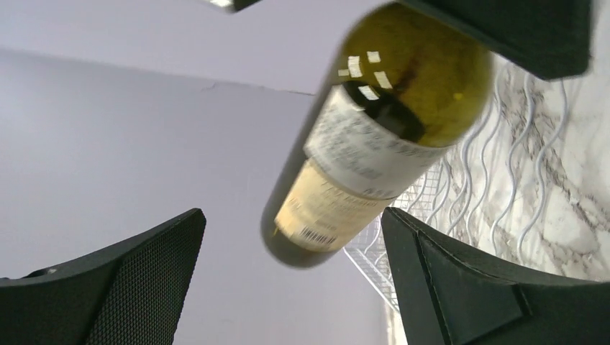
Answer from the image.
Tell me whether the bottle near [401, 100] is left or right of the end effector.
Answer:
right
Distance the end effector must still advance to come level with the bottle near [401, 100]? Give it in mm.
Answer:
~23 millimeters
